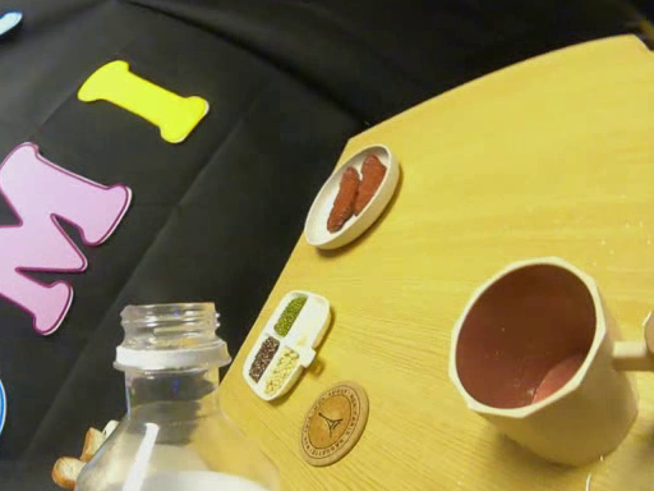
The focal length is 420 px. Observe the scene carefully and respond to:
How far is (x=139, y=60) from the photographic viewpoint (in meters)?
0.890

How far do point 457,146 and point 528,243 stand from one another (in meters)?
0.270

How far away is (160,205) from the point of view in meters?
0.804

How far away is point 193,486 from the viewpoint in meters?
0.082

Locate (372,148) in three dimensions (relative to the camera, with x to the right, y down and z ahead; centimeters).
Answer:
(9.3, -20.7, 76.9)

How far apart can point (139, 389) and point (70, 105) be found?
0.936 m

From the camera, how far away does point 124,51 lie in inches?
34.59

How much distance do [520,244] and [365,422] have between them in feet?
0.814

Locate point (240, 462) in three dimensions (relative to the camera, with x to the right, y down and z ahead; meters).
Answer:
(-0.020, 0.064, 0.094)

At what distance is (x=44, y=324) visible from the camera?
0.622 metres

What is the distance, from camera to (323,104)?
1.118m

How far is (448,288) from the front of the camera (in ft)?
1.417

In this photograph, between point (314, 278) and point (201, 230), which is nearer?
point (314, 278)

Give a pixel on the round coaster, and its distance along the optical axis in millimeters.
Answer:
[335, 423], 395 millimeters

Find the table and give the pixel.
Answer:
(574, 123)

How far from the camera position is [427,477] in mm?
265

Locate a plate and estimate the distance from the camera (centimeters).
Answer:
(353,196), 73.6 centimeters

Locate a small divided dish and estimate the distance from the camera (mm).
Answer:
(289, 344), 554 mm

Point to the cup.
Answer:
(542,359)

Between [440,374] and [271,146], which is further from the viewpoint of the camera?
[271,146]

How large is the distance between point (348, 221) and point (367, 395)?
1.205 feet

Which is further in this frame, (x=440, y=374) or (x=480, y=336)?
(x=440, y=374)
